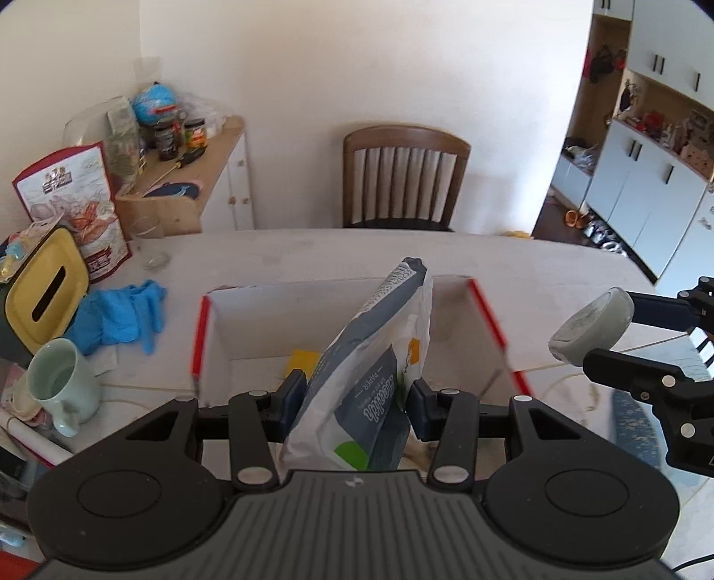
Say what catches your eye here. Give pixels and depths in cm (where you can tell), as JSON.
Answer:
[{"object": "yellow-lidded container", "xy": [43, 299]}, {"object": "wooden chair", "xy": [404, 179], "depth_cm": 115.9}, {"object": "white-and-grey paper packet", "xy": [375, 370], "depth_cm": 11.2}, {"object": "red-and-white snack bag", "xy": [76, 201], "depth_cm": 36.5}, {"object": "pale green mug", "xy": [63, 388]}, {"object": "pale table", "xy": [313, 254], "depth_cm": 53.2}]

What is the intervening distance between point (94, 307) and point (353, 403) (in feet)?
1.44

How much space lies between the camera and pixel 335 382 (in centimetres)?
9.9

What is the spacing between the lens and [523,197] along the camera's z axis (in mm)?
1339

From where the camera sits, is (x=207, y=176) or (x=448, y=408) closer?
(x=448, y=408)

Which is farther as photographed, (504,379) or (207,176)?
(207,176)

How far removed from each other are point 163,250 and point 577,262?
792 millimetres

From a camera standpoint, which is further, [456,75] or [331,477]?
[456,75]

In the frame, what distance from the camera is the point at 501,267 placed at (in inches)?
21.51

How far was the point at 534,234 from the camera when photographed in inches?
85.87

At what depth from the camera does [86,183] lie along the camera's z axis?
0.36m

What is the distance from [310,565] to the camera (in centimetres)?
3.8

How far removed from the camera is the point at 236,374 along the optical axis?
0.37 meters

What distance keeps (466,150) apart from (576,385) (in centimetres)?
92.1

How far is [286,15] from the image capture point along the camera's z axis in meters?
0.74

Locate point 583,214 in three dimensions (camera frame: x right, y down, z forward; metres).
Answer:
(1.970, -0.705, 2.306)

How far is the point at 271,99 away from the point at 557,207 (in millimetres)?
2623

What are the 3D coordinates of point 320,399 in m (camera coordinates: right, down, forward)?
(-0.010, 0.030, 0.096)
